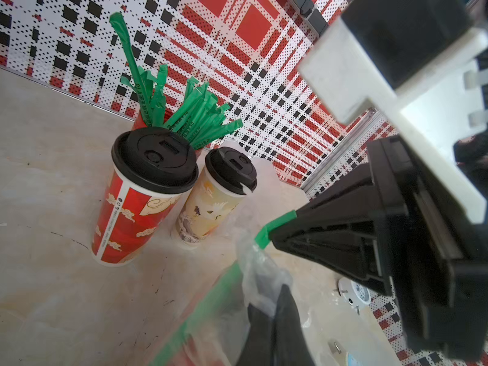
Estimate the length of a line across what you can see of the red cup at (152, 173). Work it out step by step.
Real size: about 17.7 cm
Edges: (134, 257), (162, 128)
Size in the image = sqrt((162 - 134)^2 + (257 - 128)^2) = 132 px
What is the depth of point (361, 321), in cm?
54.5
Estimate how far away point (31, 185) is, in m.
0.287
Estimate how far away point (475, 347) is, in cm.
8.3
